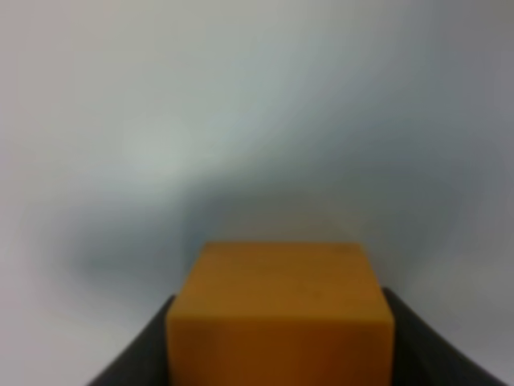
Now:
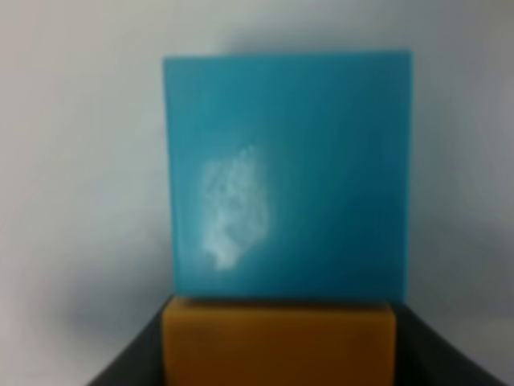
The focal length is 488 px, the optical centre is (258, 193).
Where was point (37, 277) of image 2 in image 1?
out of view
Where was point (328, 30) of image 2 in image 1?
out of view
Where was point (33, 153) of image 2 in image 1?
out of view
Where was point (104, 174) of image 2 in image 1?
out of view
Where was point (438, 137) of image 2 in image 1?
out of view
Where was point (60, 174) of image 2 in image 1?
out of view
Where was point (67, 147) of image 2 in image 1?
out of view
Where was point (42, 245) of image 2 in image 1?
out of view
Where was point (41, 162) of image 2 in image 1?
out of view
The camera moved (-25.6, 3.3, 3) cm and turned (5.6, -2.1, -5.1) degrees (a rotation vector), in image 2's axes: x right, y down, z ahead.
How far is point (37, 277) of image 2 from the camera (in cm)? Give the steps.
Match in image 1: out of view, so can't triangulate
Depth ≈ 13.3 cm
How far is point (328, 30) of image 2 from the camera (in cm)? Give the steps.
Match in image 1: out of view, so can't triangulate
Depth ≈ 12.2 cm
